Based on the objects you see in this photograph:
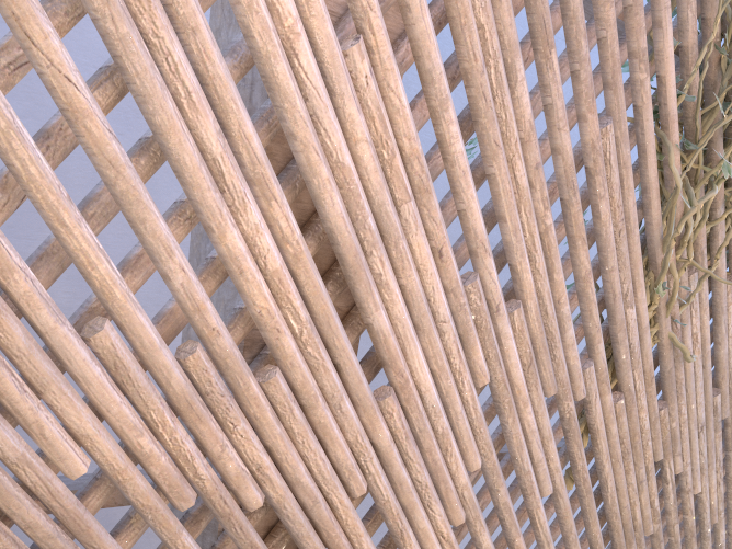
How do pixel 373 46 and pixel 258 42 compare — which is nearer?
pixel 258 42

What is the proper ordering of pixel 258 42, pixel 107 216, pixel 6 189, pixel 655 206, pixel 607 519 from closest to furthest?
1. pixel 6 189
2. pixel 107 216
3. pixel 258 42
4. pixel 655 206
5. pixel 607 519

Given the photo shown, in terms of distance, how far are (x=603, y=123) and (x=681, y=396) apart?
788mm

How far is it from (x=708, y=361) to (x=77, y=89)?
1.77 metres

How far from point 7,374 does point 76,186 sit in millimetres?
1819

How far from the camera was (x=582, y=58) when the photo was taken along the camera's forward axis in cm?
164

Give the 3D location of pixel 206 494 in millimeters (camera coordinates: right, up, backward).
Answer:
(-202, -262, -1141)

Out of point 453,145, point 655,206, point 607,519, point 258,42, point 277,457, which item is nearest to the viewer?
point 258,42

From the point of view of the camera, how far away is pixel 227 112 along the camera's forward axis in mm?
1114

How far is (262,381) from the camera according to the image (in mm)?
1205

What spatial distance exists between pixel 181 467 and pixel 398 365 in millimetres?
407

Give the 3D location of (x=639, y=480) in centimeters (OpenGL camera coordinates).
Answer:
(65, -46, -218)

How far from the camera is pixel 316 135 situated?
4.01 feet

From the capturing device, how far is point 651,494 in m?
2.25

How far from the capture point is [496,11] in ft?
4.80

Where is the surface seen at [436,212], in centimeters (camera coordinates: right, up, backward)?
(10, 8, -141)

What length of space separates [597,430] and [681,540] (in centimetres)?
93

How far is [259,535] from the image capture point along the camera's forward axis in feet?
4.42

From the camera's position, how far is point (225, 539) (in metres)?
1.26

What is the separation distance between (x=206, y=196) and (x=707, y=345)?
1555 mm

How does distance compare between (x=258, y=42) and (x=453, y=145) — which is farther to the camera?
(x=453, y=145)

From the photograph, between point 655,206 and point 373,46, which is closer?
point 373,46

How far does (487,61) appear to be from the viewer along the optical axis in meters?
1.46
